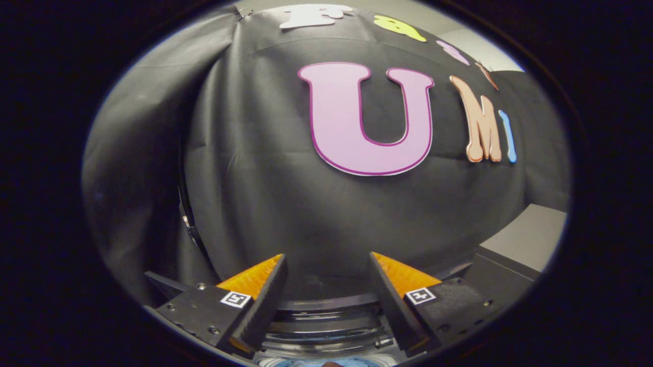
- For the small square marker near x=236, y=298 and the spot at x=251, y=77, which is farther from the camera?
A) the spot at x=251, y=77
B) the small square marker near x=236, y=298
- A)
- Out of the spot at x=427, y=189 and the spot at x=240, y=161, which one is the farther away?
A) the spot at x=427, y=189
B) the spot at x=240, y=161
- A)
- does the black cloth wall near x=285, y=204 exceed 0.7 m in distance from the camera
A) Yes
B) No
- B)
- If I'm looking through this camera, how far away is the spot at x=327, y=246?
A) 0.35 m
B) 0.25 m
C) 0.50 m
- A)
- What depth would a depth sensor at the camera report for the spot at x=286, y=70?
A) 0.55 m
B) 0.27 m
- B)
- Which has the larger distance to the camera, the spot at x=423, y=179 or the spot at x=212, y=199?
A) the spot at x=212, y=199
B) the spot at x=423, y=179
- B)
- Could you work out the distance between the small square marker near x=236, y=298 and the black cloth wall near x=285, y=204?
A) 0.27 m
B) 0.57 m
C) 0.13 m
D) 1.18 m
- A)
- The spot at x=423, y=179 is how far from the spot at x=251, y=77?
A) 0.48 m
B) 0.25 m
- A)
